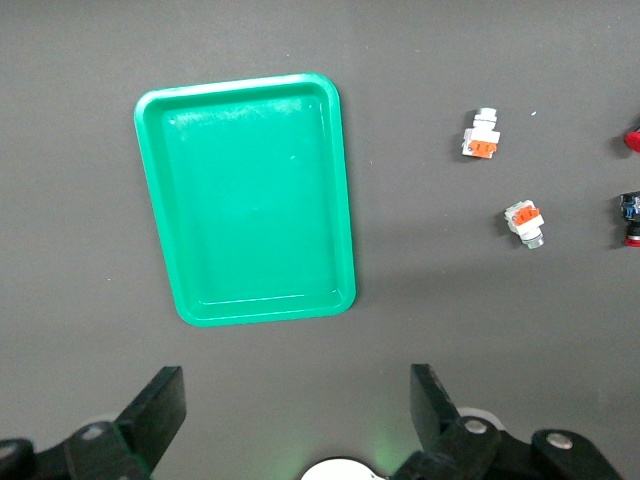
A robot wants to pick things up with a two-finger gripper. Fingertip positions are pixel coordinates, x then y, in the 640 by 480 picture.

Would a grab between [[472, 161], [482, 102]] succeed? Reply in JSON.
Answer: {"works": true}

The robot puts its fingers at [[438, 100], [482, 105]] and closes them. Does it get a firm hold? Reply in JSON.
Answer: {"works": false, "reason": "finger_hits_object"}

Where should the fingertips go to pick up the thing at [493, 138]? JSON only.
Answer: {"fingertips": [[449, 130], [506, 141]]}

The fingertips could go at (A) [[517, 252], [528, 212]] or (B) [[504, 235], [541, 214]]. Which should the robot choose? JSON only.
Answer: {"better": "B", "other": "finger_hits_object"}

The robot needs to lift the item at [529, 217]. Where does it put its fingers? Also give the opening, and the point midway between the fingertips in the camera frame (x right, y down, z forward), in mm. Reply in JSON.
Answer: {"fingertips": [[496, 226], [543, 210]], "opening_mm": 69, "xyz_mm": [282, -37, 551]}

